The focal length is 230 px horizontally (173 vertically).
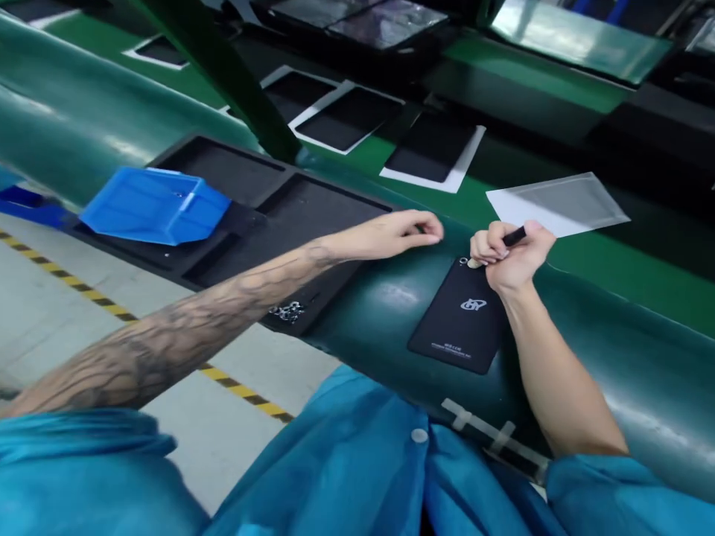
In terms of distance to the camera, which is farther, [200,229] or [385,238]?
[200,229]

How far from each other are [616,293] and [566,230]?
0.527ft

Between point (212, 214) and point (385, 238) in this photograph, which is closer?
point (385, 238)

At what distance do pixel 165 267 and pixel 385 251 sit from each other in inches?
13.85

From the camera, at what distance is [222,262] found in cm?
45.6

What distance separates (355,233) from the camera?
25.7 centimetres

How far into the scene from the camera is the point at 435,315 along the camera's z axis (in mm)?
337

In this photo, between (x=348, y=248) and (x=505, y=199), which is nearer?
(x=348, y=248)

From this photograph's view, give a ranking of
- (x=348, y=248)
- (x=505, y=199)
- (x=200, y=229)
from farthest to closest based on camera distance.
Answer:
(x=200, y=229) > (x=505, y=199) > (x=348, y=248)

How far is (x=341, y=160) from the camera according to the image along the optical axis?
18.62 inches

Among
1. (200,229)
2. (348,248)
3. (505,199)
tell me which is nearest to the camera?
(348,248)

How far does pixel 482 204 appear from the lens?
37.5 cm

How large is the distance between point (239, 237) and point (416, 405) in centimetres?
43.8

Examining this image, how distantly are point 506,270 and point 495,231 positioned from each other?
2.41 inches

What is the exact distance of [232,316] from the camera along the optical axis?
251 mm

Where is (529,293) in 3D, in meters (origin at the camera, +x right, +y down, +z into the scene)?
(0.194, 0.041, 0.225)

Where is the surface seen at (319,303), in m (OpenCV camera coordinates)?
(-0.050, 0.067, 0.366)

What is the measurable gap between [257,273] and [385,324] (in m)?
0.20

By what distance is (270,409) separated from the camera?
109.4 centimetres

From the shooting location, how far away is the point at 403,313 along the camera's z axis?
35.7 cm

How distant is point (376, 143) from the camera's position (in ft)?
1.56

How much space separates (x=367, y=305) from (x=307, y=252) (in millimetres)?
170

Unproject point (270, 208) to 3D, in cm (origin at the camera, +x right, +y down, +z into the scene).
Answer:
(-13.8, -13.3, 45.4)
